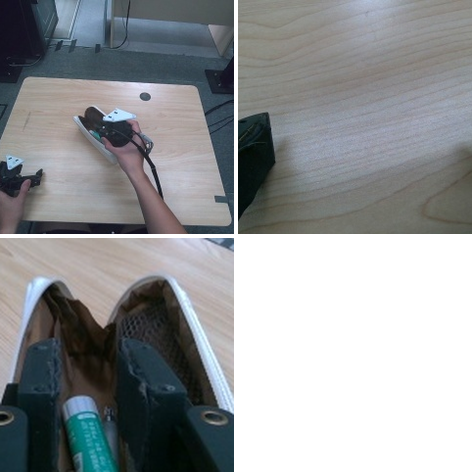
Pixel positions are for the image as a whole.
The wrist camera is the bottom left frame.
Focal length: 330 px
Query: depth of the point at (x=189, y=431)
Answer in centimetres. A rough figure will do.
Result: About 7 cm.
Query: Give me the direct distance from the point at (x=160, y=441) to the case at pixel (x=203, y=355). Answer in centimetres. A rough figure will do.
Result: About 8 cm.
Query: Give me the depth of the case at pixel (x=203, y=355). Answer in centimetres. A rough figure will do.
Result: About 15 cm.
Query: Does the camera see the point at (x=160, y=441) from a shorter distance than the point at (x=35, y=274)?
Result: Yes.
